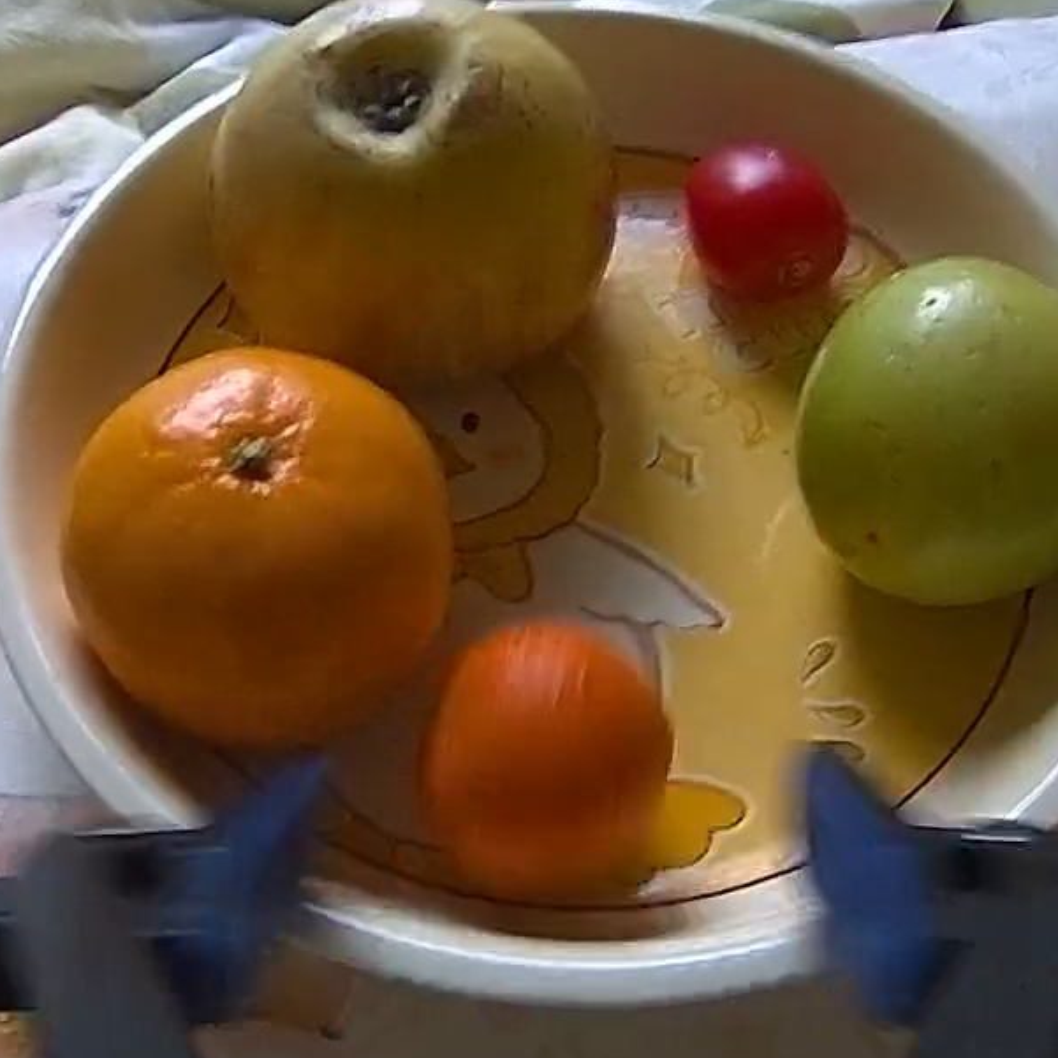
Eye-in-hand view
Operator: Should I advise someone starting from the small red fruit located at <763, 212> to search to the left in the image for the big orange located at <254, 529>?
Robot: Yes
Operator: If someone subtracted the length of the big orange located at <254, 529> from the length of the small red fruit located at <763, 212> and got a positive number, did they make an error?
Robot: Yes
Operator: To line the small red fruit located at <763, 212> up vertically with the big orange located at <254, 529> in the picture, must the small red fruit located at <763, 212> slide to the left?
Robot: Yes
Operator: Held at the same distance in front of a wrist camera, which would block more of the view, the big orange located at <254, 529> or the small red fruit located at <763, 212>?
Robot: The big orange
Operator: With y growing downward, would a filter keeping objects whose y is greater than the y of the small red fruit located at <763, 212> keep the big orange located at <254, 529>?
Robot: Yes
